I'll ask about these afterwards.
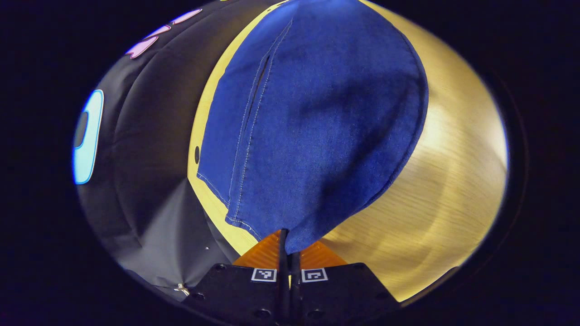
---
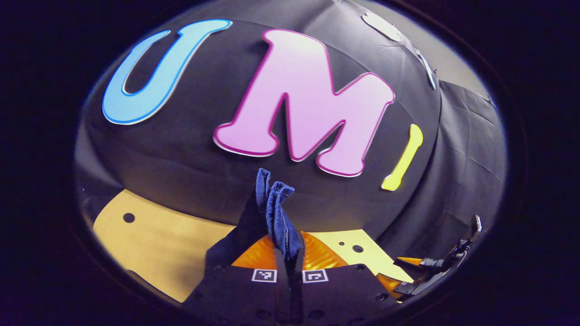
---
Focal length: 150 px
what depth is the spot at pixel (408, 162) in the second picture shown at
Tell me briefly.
16.4 in from the camera.
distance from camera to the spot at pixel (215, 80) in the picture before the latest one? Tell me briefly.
Around 12.6 in.
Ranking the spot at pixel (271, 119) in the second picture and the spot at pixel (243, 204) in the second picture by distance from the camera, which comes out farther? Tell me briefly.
I'd go with the spot at pixel (243, 204) in the second picture.
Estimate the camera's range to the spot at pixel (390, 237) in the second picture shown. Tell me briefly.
That's 22.0 in.
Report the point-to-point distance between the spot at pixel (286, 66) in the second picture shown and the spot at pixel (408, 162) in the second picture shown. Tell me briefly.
21.4 in or so.
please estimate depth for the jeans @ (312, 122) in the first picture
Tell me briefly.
Somewhere near 5.0 in.
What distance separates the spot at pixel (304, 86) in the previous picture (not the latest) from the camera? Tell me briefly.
It's roughly 5.1 in from the lens.
